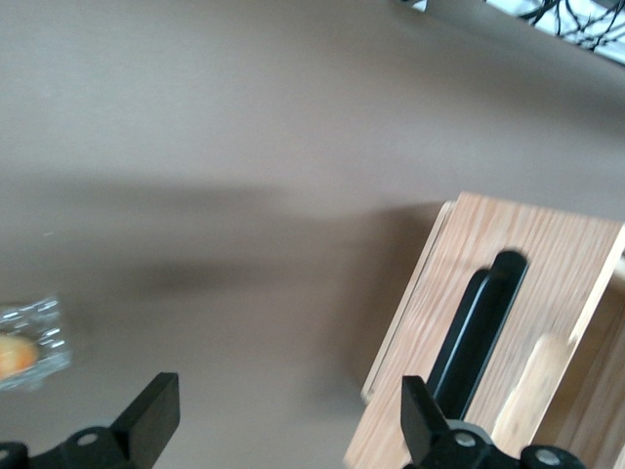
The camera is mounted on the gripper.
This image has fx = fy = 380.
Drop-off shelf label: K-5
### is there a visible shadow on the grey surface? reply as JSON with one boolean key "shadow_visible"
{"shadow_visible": true}

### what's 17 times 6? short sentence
17 times 6 is 102.

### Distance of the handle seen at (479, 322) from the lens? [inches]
About 11 in.

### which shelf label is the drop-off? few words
Shelf K-5

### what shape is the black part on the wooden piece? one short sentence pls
It's a long, straight bar with rounded ends.

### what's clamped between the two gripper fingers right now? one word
Nothing

